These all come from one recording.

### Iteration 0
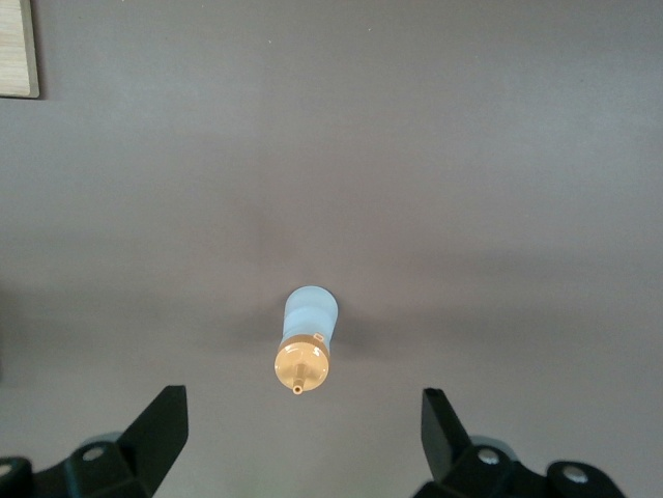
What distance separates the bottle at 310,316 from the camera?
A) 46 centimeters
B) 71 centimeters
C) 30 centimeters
A
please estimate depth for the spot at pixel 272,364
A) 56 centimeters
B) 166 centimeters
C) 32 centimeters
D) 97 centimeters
A
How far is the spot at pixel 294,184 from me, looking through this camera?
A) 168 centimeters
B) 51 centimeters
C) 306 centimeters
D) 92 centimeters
B
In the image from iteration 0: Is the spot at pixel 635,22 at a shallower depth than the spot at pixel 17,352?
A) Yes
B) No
A

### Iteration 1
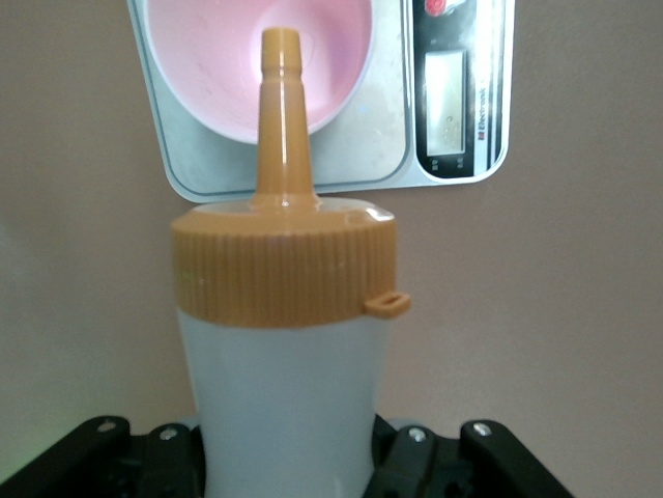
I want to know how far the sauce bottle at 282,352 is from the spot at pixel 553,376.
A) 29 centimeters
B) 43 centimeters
A
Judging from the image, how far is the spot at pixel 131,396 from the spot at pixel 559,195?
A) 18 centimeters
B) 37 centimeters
B
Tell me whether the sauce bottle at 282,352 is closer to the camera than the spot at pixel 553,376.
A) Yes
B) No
A

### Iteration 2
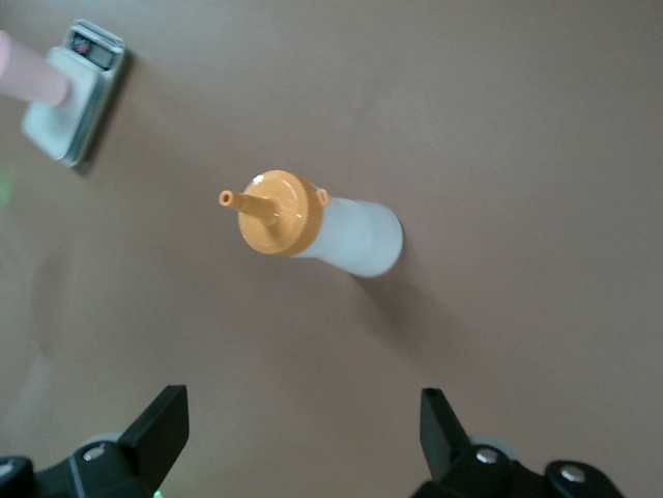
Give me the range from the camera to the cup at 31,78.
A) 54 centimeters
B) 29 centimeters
A
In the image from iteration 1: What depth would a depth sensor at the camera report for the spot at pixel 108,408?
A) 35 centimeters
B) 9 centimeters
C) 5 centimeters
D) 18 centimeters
A
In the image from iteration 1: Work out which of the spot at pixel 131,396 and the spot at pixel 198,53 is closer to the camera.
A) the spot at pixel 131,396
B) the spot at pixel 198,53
B
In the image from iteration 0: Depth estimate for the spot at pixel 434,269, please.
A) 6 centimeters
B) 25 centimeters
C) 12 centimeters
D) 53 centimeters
D
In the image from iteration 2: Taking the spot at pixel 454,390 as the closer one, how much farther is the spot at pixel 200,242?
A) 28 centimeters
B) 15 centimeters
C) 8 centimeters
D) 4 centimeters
B
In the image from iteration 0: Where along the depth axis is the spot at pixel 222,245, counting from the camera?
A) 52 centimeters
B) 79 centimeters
A
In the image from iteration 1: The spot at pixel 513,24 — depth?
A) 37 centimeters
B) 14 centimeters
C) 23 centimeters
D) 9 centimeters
C
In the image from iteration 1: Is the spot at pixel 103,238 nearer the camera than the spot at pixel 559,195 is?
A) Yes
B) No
B
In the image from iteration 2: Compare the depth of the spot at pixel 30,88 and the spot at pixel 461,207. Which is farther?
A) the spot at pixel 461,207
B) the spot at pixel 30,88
B
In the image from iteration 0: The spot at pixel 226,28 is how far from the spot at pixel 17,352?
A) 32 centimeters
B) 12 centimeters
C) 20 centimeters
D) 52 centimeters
D
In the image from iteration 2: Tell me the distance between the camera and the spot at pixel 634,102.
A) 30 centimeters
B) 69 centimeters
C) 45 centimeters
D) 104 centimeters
A
